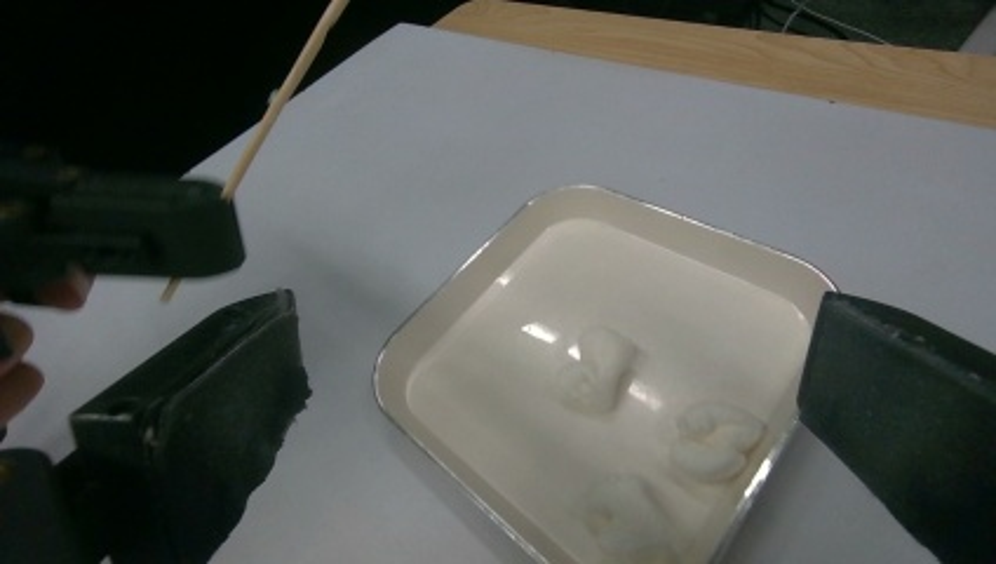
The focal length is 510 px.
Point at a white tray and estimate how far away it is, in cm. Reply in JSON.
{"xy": [595, 262], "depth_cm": 24.9}
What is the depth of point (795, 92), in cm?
32.0
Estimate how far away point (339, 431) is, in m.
0.230
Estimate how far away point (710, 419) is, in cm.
18.3
